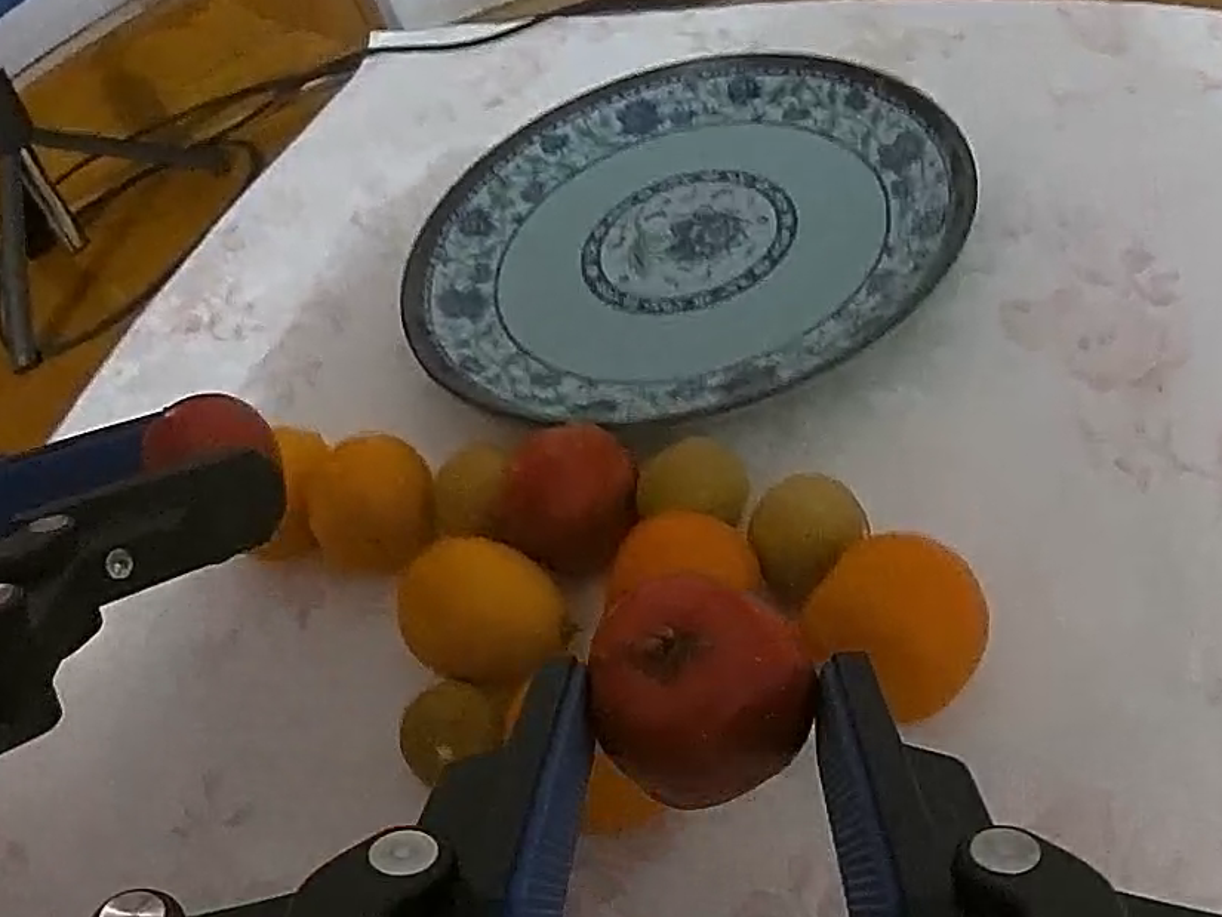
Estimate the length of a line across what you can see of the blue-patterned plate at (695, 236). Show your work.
Real size ≈ 17.4 cm
Edge pixels: (406, 334), (968, 147)
Size in pixels = √((968 − 406)² + (334 − 147)²) = 592 px
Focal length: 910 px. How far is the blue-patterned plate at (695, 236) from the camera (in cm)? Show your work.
Distance = focal length × real size ÷ size in pixels = 910 × 17.4 ÷ 592 = 26.7 cm
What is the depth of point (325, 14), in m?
0.448
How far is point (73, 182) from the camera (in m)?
0.459
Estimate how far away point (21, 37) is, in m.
0.475
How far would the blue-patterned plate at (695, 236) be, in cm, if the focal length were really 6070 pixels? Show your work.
Distance = focal length × real size ÷ size in pixels = 6070 × 17.4 ÷ 592 = 178.4 cm
